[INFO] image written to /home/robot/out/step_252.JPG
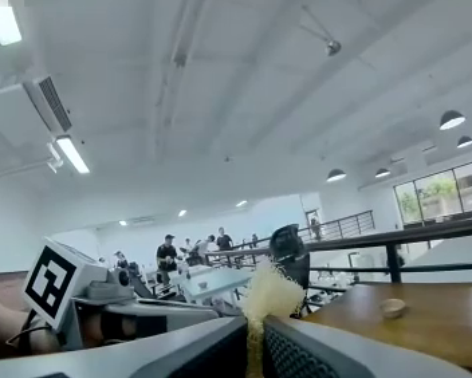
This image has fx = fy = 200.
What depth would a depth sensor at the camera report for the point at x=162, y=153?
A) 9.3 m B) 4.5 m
B)
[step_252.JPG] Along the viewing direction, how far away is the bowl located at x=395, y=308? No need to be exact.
0.6 m
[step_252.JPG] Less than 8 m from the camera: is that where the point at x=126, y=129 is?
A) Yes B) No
A)
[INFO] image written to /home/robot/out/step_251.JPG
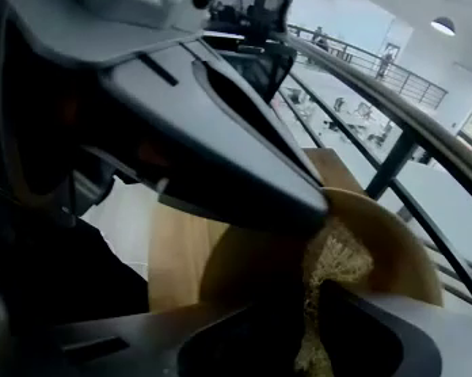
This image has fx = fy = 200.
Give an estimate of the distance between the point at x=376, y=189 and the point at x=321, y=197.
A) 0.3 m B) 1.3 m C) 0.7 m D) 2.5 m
C)
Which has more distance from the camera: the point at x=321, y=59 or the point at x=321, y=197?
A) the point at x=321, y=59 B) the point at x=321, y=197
A)
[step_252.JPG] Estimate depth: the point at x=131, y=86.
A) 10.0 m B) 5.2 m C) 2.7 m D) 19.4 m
C)
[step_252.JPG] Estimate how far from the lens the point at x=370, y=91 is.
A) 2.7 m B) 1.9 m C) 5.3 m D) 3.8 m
D)
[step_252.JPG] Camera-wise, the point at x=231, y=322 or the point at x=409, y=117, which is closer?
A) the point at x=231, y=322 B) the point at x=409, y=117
A)
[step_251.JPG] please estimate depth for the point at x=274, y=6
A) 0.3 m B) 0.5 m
B)
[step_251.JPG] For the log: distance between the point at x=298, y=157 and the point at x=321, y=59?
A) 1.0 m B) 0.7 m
A)
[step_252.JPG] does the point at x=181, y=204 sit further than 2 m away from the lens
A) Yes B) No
A)
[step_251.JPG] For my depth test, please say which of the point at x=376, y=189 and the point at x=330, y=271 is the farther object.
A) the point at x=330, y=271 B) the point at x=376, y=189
B)
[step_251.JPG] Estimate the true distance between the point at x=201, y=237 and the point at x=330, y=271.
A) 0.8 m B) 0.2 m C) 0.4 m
C)
